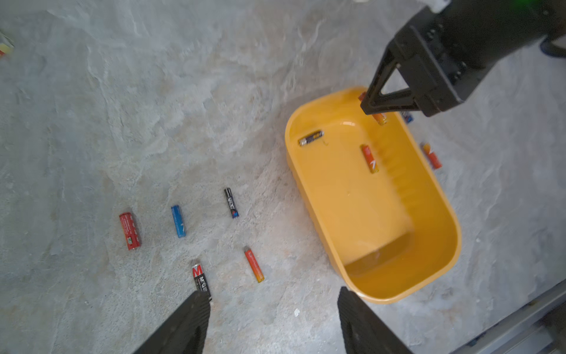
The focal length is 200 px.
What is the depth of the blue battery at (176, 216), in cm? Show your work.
Real size ≈ 4.1 cm
Opposite edges: (174, 205), (182, 236)
Size in pixels = sqrt((182 - 174)^2 + (236 - 205)^2) = 32 px
Depth = focal length * real size / size in pixels = 200 * 4.1 / 32 = 25.6 cm
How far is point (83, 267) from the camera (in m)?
0.252
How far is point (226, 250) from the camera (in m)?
0.271
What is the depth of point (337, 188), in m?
0.300
